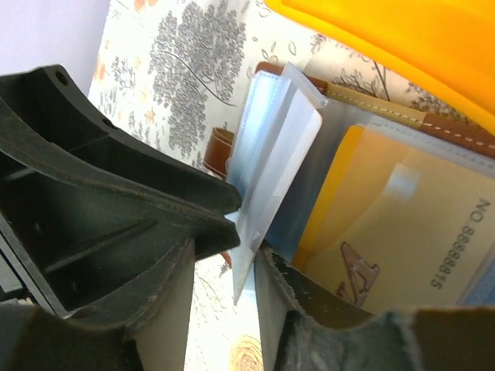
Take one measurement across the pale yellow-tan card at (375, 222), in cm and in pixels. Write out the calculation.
Actual size ≈ 5.2 cm
Edge pixels: (318, 200), (481, 265)
Apparent size = √((481 − 318)² + (265 − 200)²) = 175 px
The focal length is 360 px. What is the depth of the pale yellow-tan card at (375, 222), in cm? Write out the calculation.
Distance from the camera = focal length × actual size / apparent size = 360 × 5.2 / 175 = 10.7 cm
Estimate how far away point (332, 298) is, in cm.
8.4
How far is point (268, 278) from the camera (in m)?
0.106
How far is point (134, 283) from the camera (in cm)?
9.5
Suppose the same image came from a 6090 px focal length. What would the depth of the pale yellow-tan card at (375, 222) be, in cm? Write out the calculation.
Distance from the camera = focal length × actual size / apparent size = 6090 × 5.2 / 175 = 181.0 cm
